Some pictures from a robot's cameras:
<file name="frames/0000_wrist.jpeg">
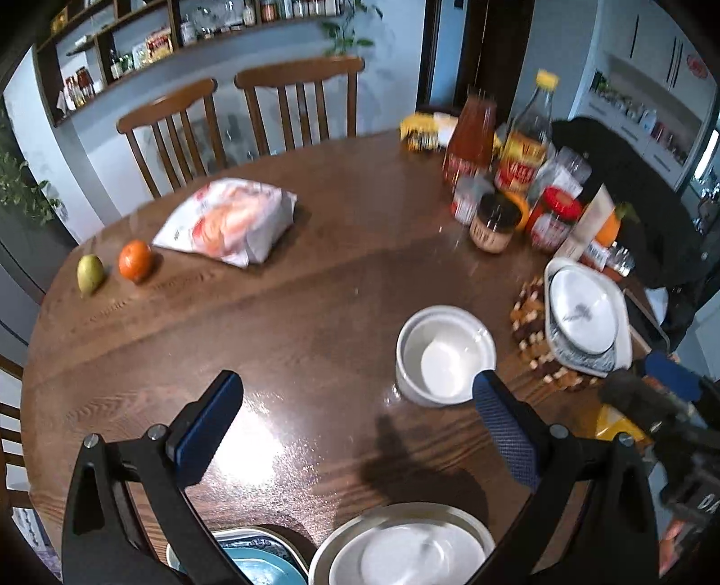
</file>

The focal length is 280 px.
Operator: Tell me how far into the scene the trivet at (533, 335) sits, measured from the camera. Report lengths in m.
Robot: 0.266 m
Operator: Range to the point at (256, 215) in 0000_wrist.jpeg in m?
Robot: 0.305 m
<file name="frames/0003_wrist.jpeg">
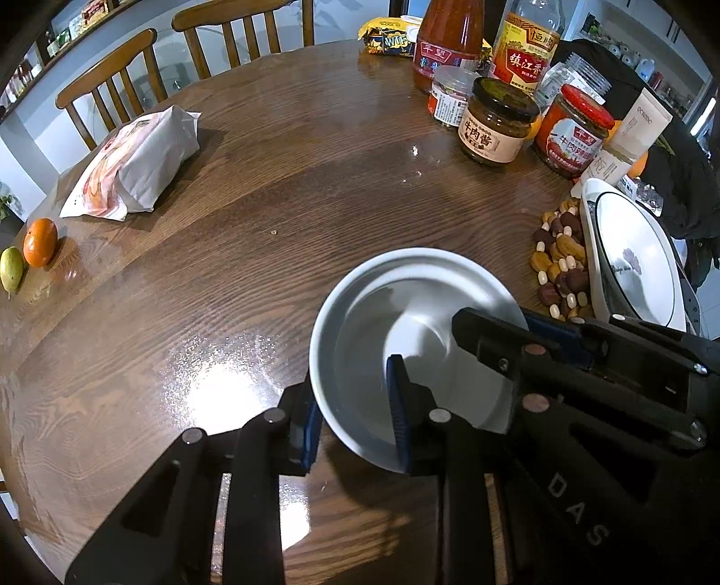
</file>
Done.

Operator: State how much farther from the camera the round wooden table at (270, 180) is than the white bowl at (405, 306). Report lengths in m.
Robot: 0.058 m
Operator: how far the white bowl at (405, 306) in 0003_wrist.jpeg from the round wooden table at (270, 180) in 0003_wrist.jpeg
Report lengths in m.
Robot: 0.150 m
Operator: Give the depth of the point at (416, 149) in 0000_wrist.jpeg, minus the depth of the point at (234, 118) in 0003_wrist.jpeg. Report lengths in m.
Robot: 0.259 m
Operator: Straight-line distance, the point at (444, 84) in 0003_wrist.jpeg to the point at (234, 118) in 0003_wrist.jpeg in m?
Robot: 0.223 m
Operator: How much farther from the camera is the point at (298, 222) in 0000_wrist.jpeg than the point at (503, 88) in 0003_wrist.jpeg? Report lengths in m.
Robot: 0.225 m
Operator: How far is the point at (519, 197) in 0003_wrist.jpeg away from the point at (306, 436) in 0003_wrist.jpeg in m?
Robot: 0.242 m
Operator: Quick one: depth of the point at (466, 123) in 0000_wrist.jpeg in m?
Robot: 0.324 m
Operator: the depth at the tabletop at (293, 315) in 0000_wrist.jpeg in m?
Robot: 0.303 m
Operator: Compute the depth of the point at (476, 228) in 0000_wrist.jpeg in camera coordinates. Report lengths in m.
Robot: 0.335 m
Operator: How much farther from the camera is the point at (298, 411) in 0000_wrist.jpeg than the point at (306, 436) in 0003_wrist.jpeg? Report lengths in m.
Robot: 0.172 m
